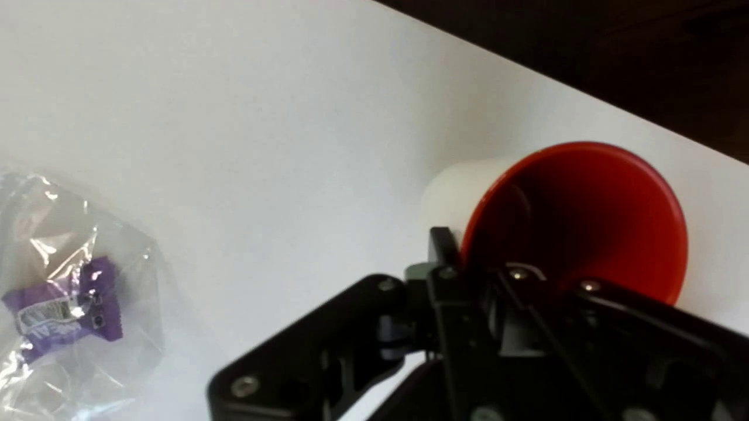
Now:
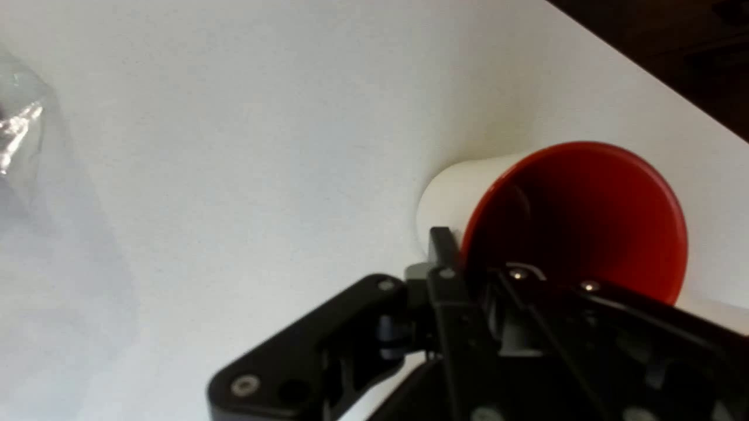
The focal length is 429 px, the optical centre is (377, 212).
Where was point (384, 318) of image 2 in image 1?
on the gripper
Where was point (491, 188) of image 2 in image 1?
moved
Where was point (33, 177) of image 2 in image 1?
[146, 313]
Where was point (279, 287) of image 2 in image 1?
hidden
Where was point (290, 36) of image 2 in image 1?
[339, 158]
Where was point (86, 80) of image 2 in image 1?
[176, 228]
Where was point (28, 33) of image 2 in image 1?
[124, 199]
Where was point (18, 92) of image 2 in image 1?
[124, 248]
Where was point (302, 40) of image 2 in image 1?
[349, 159]
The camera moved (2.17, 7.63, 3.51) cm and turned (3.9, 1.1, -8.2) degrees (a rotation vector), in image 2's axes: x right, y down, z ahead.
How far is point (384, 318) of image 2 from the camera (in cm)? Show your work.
Match in image 1: it moves with the camera, so can't triangulate
Estimated depth ≈ 11.4 cm
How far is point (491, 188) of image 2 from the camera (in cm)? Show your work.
Match in image 1: it moved, so can't triangulate
Estimated depth ≈ 14.8 cm
